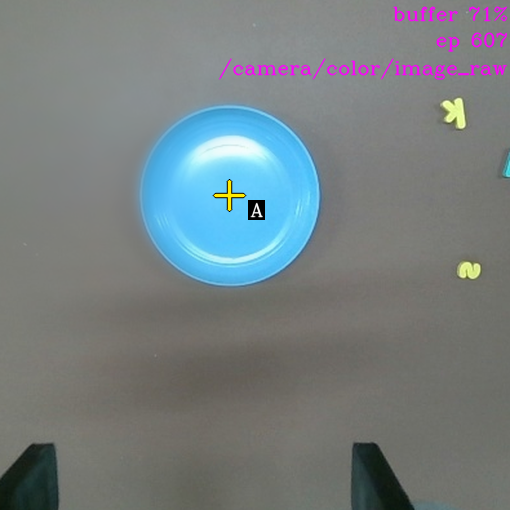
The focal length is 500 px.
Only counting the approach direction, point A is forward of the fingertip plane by 41.3 cm.
